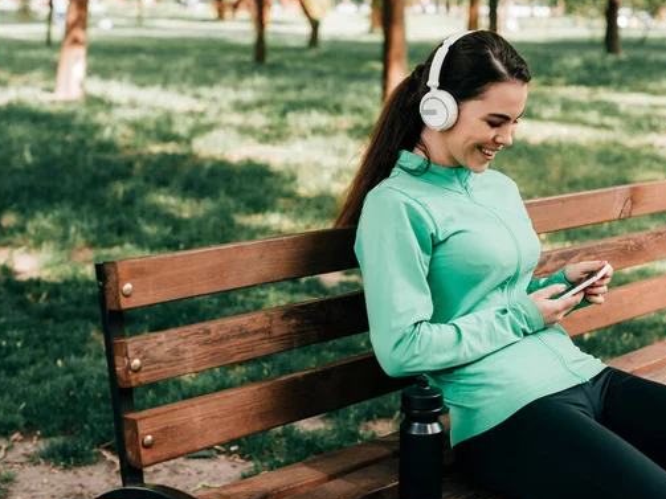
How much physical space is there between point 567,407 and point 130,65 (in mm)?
21277

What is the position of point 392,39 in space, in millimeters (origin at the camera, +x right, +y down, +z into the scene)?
(719, -2543, 12410)

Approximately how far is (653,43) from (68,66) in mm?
29951

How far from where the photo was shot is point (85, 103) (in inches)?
553

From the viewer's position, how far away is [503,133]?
274 cm

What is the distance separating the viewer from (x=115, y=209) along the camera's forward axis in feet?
27.1

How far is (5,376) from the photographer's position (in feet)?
16.5

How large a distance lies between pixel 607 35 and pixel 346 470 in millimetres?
31246

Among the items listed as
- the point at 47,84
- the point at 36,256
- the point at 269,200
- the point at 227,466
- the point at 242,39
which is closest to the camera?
the point at 227,466

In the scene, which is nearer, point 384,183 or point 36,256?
point 384,183

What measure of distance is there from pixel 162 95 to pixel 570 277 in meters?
13.3

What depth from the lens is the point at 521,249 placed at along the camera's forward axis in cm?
283

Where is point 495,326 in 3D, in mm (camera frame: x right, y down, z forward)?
(420, 198, 2652)

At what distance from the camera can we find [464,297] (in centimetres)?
273

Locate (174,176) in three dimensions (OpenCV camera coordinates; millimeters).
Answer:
(-1437, -658, 9265)

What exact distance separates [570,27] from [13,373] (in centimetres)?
6175

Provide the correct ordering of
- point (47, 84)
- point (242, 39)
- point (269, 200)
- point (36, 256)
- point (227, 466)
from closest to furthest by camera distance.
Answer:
point (227, 466), point (36, 256), point (269, 200), point (47, 84), point (242, 39)

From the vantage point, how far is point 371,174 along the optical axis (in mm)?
2947

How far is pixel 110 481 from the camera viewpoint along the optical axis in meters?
4.04

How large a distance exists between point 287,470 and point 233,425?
0.76 ft

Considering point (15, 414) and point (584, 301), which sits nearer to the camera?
point (584, 301)

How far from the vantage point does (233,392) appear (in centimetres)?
273

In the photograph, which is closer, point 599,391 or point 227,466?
point 599,391
